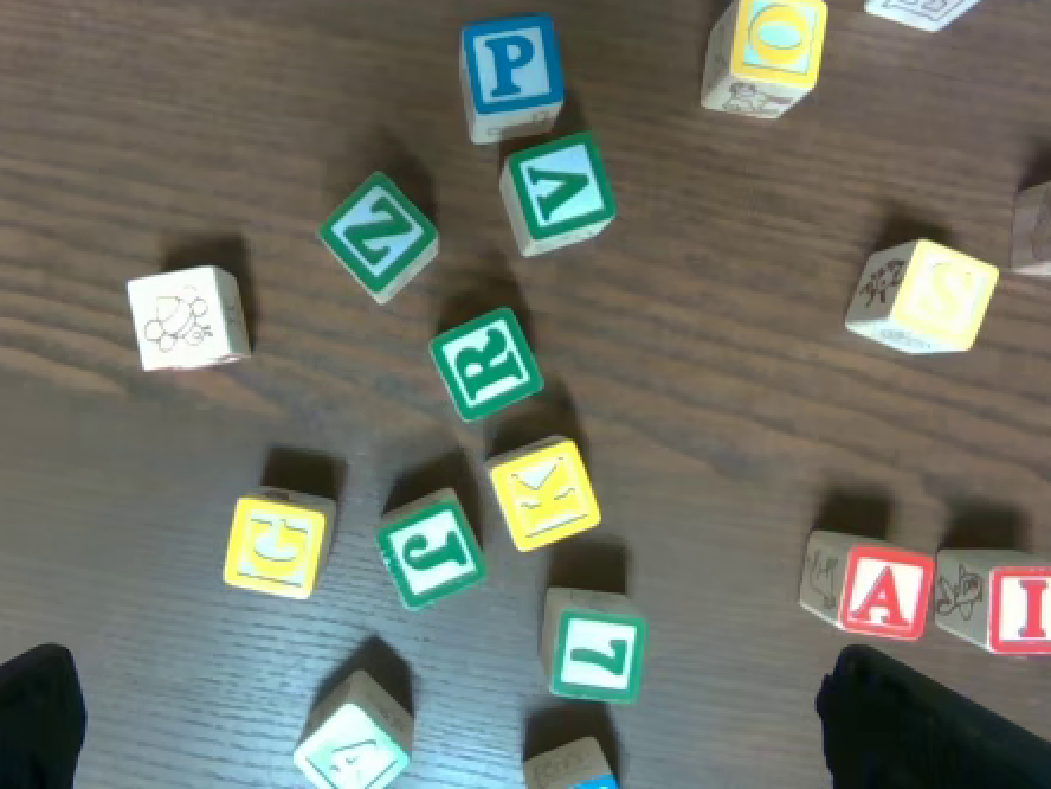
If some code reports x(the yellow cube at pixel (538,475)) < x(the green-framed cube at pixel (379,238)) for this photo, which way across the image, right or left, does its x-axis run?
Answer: left
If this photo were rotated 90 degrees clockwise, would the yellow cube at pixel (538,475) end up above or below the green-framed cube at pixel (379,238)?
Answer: below
